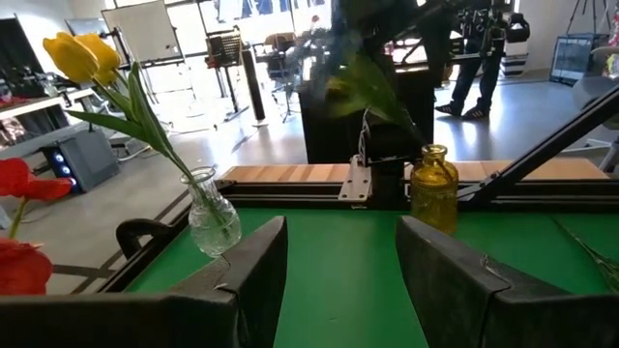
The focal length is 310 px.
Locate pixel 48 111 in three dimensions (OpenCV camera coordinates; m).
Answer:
(-2.601, -0.643, 3.052)

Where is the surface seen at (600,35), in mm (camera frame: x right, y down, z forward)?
(2963, -1461, 3205)

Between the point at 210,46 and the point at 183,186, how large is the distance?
212.2 centimetres

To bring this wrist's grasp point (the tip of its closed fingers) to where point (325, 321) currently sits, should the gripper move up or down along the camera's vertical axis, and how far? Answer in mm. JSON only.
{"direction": "down", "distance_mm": 143}

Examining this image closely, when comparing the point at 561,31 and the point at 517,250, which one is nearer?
the point at 517,250

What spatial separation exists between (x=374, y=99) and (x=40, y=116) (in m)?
3.795

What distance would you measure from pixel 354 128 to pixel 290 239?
124.2cm

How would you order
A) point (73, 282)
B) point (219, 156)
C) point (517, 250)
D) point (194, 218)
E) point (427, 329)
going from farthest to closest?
point (219, 156), point (73, 282), point (194, 218), point (517, 250), point (427, 329)

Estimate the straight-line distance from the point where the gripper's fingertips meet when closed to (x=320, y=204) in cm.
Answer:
45.0

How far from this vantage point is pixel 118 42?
350.7cm

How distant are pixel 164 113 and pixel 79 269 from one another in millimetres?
3435

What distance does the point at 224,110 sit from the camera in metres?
4.710

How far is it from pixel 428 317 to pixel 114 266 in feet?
7.254

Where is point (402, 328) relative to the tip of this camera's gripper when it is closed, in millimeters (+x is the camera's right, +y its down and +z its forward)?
(85, 141, 220)

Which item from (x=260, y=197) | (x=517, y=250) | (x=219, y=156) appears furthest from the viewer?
(x=219, y=156)

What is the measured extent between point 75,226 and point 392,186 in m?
2.723

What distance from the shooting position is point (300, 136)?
3.422 m

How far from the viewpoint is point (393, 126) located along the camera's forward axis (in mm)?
468

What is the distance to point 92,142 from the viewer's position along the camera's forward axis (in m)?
2.988

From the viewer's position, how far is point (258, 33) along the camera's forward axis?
4.003 metres

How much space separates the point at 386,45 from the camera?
0.393m

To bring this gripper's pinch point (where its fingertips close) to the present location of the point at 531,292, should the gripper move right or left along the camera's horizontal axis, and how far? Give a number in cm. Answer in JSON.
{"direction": "right", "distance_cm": 3.1}

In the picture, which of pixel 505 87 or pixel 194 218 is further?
pixel 505 87

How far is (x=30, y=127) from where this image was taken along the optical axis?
296.4 cm

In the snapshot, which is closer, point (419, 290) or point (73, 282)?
point (419, 290)

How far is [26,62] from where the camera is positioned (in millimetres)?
3200

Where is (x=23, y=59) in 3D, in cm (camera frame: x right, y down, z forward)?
(-302.9, -123.1, 325.2)
